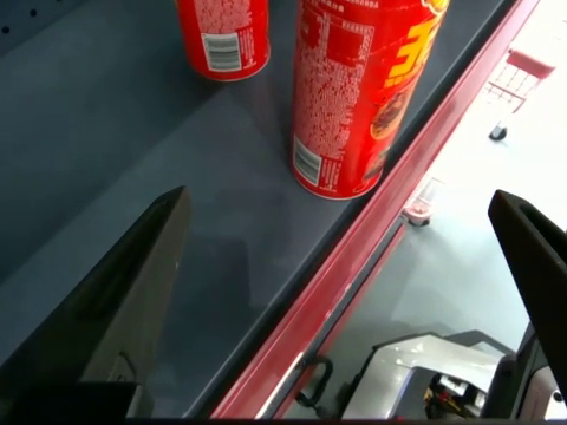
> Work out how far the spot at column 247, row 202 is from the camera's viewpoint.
Around 10.4 inches
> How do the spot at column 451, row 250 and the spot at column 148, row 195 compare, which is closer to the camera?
The spot at column 148, row 195
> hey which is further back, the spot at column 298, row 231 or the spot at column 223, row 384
The spot at column 298, row 231
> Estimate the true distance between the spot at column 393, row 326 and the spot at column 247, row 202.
Around 40.5 inches
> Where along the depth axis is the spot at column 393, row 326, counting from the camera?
Around 45.5 inches
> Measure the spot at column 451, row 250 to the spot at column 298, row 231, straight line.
Around 46.0 inches
